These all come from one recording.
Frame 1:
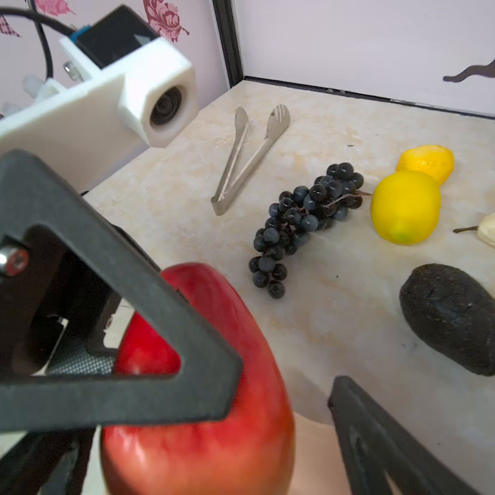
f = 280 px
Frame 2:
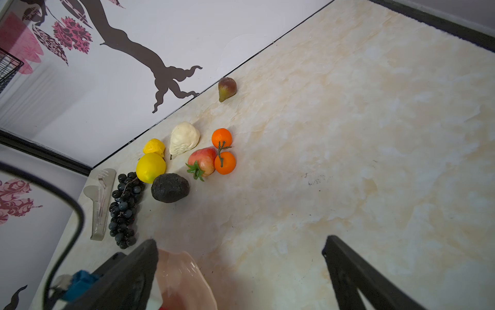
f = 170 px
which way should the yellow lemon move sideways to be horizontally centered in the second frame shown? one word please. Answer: right
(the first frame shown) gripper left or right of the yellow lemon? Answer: left
